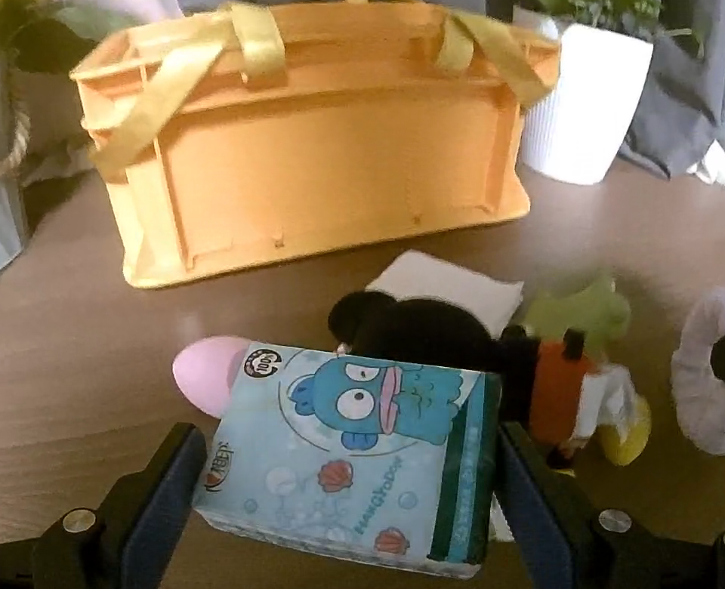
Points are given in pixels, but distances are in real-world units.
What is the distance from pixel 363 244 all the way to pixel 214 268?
0.309ft

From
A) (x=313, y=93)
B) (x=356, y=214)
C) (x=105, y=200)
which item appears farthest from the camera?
(x=105, y=200)

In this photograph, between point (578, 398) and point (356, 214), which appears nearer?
point (578, 398)

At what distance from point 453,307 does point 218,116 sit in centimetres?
15.0

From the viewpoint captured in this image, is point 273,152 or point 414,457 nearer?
point 414,457

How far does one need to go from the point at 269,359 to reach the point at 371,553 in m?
0.058

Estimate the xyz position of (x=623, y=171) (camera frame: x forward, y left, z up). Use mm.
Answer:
(444, -289, 137)

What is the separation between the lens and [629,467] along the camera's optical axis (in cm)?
18.8

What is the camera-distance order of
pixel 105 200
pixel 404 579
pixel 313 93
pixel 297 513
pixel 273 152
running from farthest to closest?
pixel 105 200
pixel 273 152
pixel 313 93
pixel 404 579
pixel 297 513

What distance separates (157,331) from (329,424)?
177 mm

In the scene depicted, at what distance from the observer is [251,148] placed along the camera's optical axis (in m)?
0.238

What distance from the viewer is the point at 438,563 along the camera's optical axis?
3.40 inches

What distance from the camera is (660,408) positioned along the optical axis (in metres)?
0.214

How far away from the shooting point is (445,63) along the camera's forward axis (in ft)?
0.735

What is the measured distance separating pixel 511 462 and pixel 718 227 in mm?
451

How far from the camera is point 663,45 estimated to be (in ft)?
1.303

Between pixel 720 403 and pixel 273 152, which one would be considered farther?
pixel 273 152

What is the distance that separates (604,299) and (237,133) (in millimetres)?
210

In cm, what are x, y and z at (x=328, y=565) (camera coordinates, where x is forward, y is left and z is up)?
(15.8, 1.3, -10.5)

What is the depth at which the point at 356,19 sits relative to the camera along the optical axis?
35.4 cm

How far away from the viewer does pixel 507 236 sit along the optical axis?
1.073ft

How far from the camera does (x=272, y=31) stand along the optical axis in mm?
189

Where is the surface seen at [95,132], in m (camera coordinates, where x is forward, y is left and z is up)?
(0.192, 0.130, 0.081)
